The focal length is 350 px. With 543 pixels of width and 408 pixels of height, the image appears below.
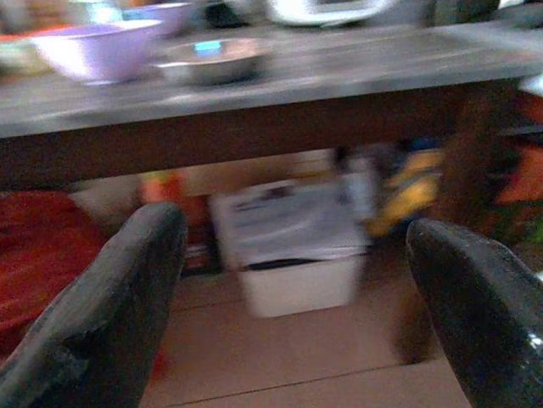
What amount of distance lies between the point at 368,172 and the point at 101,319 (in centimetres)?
103.1

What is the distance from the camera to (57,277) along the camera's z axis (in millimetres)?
617

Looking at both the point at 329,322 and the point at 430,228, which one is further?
the point at 329,322

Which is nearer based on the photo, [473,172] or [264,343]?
[473,172]

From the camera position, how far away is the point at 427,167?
0.838 metres

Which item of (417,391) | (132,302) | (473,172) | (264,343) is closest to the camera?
(132,302)

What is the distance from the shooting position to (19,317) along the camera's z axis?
0.596 m

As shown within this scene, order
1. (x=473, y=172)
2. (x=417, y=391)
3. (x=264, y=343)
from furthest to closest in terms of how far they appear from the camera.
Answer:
1. (x=264, y=343)
2. (x=417, y=391)
3. (x=473, y=172)

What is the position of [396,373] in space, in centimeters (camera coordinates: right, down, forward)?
(29.3, 40.9, 82.7)

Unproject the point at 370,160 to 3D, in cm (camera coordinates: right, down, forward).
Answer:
(29.3, -13.4, 106.0)

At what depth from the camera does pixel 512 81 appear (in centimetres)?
41.2

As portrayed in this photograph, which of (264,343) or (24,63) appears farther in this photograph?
(264,343)

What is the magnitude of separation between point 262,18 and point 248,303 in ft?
2.583

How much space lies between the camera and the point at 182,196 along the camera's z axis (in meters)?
1.003

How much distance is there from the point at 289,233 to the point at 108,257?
2.665ft

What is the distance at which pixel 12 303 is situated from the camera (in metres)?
0.577

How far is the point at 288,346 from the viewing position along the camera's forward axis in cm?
90.0

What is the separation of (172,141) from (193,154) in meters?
0.030

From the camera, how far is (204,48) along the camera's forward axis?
1.563ft

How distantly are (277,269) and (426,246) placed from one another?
79.8 cm

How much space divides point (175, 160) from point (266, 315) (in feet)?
2.214

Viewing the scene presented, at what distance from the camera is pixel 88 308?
0.194 feet

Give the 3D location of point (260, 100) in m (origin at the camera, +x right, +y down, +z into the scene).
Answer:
(-0.015, -0.111, 0.369)
